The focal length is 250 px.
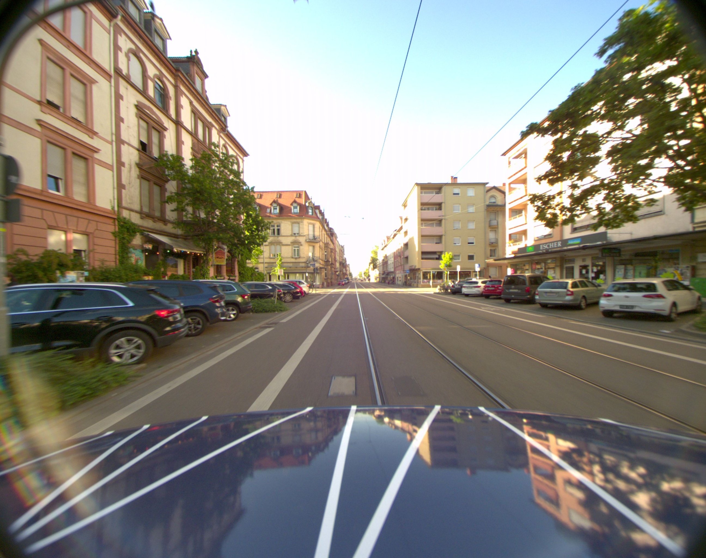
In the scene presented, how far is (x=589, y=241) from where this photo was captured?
53.6 ft

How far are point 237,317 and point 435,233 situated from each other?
126 feet

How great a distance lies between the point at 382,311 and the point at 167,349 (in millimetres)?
9402

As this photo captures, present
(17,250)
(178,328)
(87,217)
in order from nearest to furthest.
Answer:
(178,328), (17,250), (87,217)

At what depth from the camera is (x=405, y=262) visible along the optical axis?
176ft

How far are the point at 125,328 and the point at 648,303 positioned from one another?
48.0ft

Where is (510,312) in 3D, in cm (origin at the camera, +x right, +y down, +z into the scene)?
(777, 155, 1234)

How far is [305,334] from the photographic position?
308 inches

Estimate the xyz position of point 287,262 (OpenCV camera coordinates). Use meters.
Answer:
(-11.59, -3.30, 42.87)

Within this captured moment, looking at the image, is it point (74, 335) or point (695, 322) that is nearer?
point (74, 335)

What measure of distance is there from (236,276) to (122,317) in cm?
1828

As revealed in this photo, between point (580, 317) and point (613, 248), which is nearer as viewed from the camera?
point (580, 317)

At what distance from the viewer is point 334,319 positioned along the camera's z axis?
10.6 meters

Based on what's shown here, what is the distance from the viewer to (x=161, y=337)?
192 inches

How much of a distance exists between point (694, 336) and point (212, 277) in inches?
885

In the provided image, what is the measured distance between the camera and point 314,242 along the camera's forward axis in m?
44.0

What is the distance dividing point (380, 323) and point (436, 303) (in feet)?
26.8

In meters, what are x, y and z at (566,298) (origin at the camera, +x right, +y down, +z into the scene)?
(9.83, 0.77, 11.49)

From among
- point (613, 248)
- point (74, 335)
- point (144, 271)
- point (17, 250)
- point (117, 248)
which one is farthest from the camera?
point (613, 248)

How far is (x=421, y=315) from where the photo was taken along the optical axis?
11230mm

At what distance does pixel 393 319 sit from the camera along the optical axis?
10.2m

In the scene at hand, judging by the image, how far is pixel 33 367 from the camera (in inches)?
129

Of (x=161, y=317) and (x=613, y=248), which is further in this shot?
(x=613, y=248)
